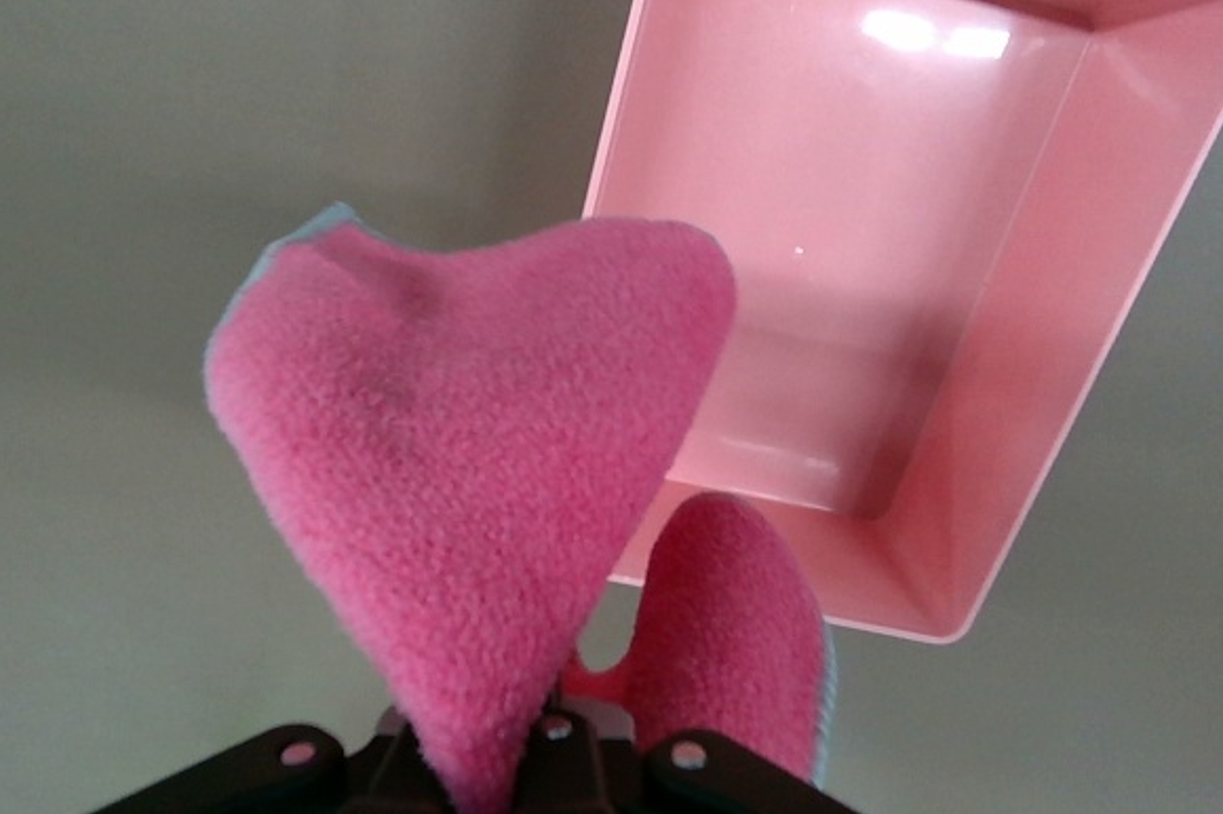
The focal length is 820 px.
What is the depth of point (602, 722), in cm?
12.8
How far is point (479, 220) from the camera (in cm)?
43.8
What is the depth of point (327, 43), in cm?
40.6
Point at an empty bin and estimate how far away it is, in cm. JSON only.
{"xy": [1133, 277], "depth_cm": 34.6}
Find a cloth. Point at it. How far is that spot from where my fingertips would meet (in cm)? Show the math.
Where the fingertips would meet: at (522, 665), depth ≈ 16.4 cm
Cloth: at (490, 408), depth ≈ 14.0 cm
Forward = object depth - fingertip depth = 14.0 - 16.4 = -2.4 cm
Right of the fingertips ≈ -0.4 cm
Down from the fingertips ≈ -5.3 cm
Total distance = sqrt(forward^2 + right^2 + down^2) = sqrt((-2.4)^2 + (-0.4)^2 + (-5.3)^2) = 5.8 cm
